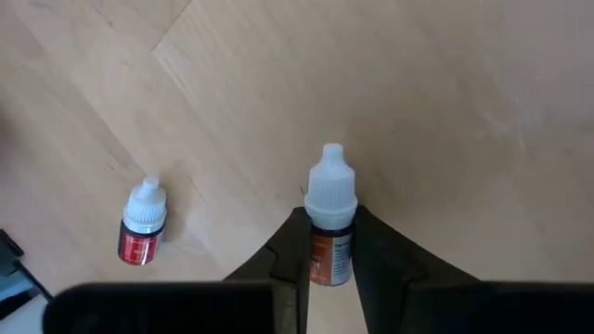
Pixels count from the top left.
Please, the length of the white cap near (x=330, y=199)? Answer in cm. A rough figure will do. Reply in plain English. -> The true length of the white cap near (x=330, y=199), not its pixel size, is 3 cm.
